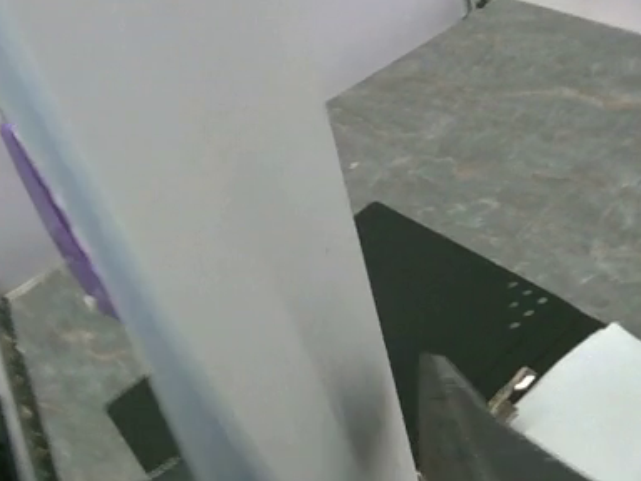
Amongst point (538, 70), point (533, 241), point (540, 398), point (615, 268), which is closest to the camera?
point (540, 398)

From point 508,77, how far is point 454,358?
38.8 cm

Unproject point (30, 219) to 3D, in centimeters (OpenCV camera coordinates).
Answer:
(-32.8, -2.2, 85.1)

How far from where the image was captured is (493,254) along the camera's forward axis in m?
0.581

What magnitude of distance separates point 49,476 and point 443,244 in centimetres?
37.0

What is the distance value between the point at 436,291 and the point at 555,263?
0.313 ft

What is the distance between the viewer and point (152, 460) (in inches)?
21.42

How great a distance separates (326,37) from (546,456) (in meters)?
0.876

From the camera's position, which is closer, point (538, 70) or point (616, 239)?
point (616, 239)

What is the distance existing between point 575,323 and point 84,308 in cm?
47.6

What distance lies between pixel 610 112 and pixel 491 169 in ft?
0.414

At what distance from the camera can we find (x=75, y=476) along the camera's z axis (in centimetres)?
56.1

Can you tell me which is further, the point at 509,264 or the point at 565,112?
the point at 565,112

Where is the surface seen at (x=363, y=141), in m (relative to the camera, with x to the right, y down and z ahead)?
(0.048, -0.106, 0.786)

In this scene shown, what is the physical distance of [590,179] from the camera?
0.609 m

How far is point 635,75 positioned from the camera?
698 mm

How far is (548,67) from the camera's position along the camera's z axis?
30.22 inches

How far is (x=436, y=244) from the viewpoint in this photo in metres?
0.615

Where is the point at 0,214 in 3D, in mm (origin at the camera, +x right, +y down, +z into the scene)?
(-354, -27, 834)

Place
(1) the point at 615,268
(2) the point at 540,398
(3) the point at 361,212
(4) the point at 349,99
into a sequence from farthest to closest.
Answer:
(4) the point at 349,99, (3) the point at 361,212, (1) the point at 615,268, (2) the point at 540,398

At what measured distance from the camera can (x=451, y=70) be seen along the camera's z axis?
0.833 m

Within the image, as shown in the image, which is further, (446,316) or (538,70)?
(538,70)

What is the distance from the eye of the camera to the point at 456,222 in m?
0.629
